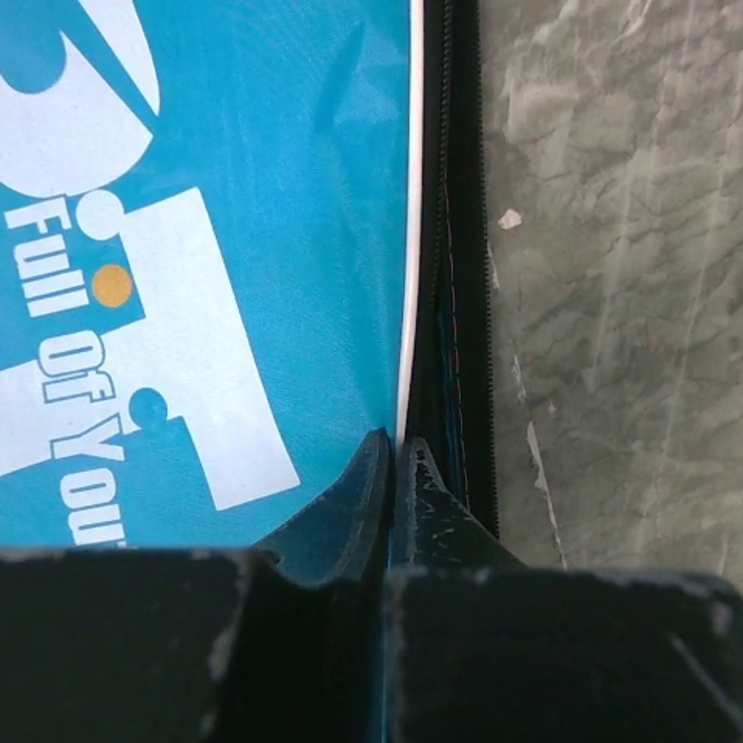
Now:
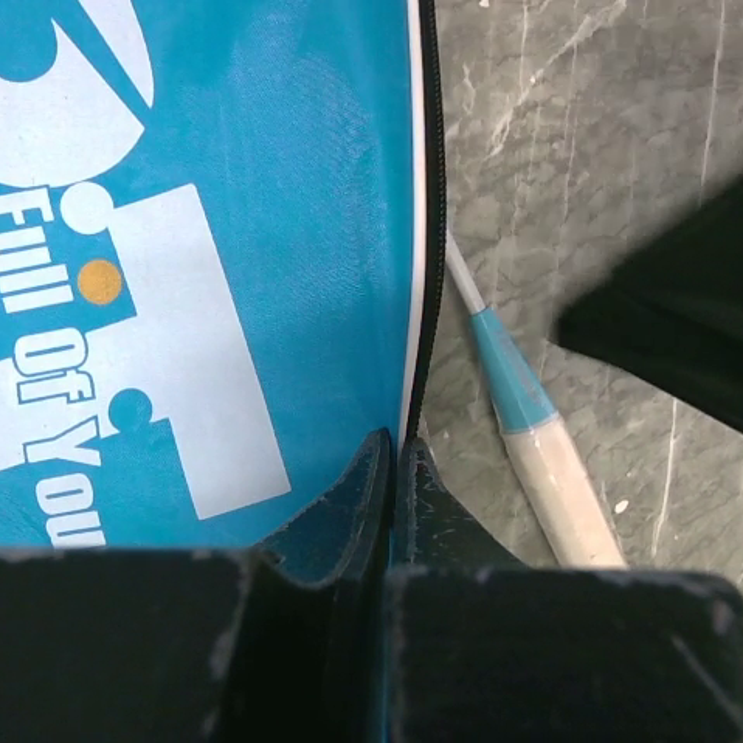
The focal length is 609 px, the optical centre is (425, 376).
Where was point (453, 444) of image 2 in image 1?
[561, 420]
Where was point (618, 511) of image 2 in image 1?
out of view
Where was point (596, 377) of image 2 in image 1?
out of view
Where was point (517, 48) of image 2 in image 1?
out of view
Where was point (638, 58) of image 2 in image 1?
out of view
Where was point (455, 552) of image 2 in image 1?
on the gripper
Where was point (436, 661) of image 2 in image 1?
on the gripper
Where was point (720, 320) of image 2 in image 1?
out of view
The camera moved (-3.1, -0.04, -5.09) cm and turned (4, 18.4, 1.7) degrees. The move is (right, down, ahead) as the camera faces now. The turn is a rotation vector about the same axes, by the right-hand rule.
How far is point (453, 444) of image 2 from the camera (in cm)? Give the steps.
In image 1: (561, 420)
Lens distortion: small
With the camera's turn undone = (561, 420) rotated by (-4, -18.4, -1.7) degrees = (365, 461)
Shift in x = 365 − 453 = -88 px
Pixels from centre = 365 − 425 = -60 px
Depth = (focal length × move right − pixels from centre × move ahead) ÷ shift = (609 × (-3.1) − (-60) × (-5.09)) ÷ (-88) = (-1887.9 − 305.4) ÷ (-88) = -2193.3 ÷ (-88) = 24.9 cm
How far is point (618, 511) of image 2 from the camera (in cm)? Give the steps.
In image 1: out of view, so can't triangulate
Depth ≈ 28.3 cm
